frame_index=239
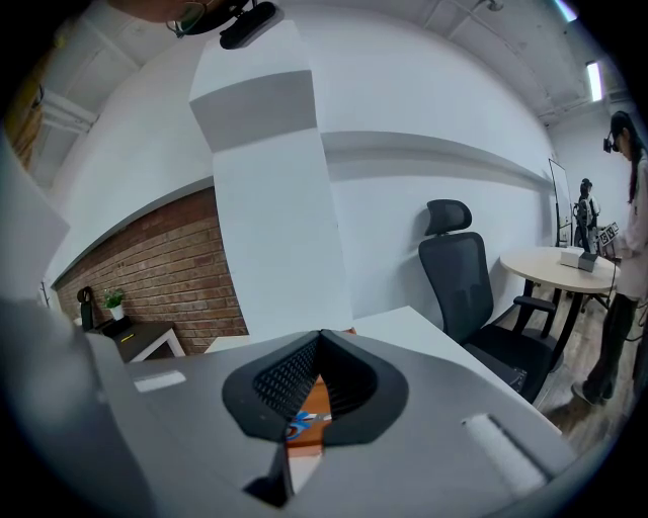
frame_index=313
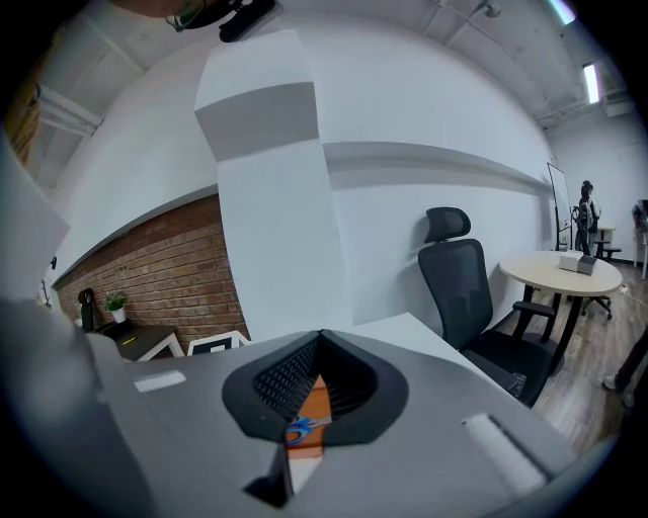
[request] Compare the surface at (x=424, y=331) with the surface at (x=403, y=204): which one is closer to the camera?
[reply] The surface at (x=424, y=331).
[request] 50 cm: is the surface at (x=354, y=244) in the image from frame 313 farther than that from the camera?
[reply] Yes.
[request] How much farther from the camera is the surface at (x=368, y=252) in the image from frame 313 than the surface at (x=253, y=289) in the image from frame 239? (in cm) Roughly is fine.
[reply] 21 cm.
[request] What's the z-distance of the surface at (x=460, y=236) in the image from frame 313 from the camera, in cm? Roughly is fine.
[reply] 70 cm.
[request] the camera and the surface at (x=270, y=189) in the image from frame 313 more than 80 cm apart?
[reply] No.
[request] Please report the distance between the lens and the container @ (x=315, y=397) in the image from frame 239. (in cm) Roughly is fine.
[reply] 26 cm.
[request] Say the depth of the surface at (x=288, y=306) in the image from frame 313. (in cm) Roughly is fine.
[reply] 54 cm.
